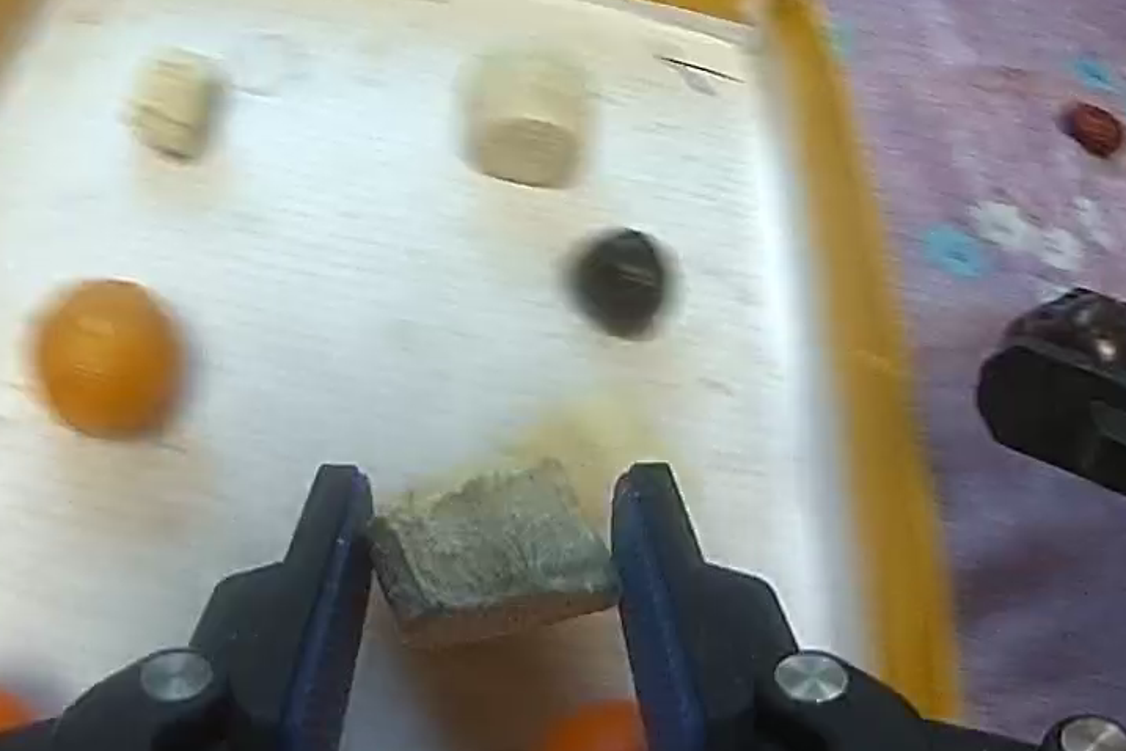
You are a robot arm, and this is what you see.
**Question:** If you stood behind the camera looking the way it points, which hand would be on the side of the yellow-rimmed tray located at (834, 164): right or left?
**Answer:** right

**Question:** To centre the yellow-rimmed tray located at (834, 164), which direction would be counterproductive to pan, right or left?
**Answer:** left

